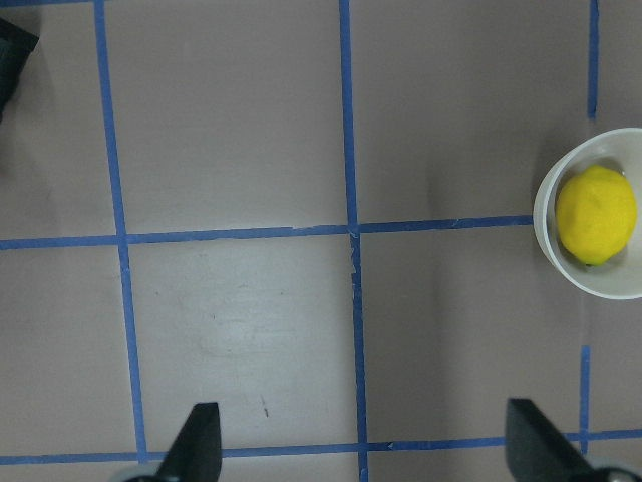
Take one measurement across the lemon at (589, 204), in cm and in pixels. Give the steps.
Real size ≈ 7.9 cm
Opposite edges: (571, 179), (621, 249)
Size in the image = √((621 - 571)² + (249 - 179)²) = 86 px
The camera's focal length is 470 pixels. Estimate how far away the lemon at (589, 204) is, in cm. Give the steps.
Depth = focal length · real size / size in the image = 470 · 7.9 / 86 = 43.2 cm
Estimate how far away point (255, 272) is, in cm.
48.7
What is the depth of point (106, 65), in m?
0.462
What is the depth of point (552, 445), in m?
0.116
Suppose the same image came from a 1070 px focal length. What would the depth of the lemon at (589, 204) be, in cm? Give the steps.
Depth = focal length · real size / size in the image = 1070 · 7.9 / 86 = 98.3 cm
